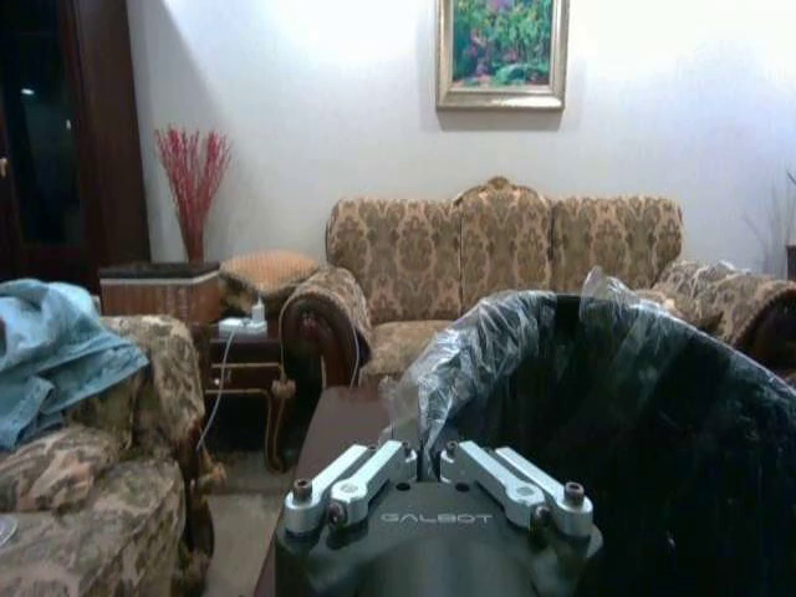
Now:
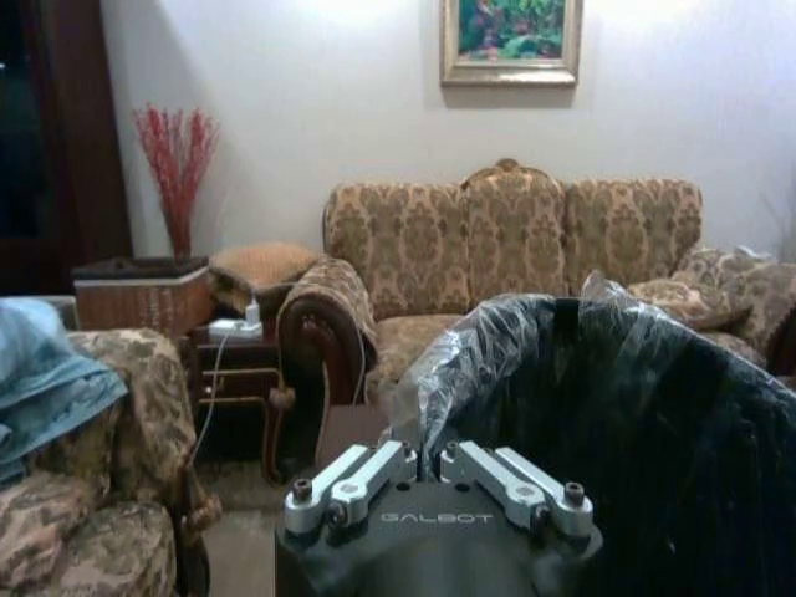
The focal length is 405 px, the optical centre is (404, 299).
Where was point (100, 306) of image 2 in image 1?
[122, 303]
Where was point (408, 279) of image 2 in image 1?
[403, 286]
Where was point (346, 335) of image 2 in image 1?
[342, 332]
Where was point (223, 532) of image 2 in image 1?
[227, 511]
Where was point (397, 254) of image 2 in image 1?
[393, 263]
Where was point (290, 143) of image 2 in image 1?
[297, 161]
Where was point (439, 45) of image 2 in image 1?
[435, 73]
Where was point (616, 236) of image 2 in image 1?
[599, 250]
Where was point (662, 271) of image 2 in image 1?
[644, 282]
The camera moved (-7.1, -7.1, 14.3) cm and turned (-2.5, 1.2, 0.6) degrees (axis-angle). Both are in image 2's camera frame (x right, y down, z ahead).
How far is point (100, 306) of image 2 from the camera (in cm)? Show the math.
In image 1: (122, 303)
Lens distortion: small
Without the rotation = (122, 303) rotated by (2.5, -1.2, -0.6) degrees = (109, 288)
Disparity in y = 288 - 306 = -18 px
Pixels from centre = 288 - 299 = -11 px
Depth = (focal length * move down - pixels from centre * move ahead) / disparity = (405 * (-7.1) - (-11) * 14.3) / (-18) = (-2875.5 - (-157.3)) / (-18) = -2718.2 / (-18) = 151.0 cm
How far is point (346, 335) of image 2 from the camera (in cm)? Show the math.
In image 1: (342, 332)
Lens distortion: small, but non-square pixels can throw off triangulation
Depth by eye ≈ 149.8 cm
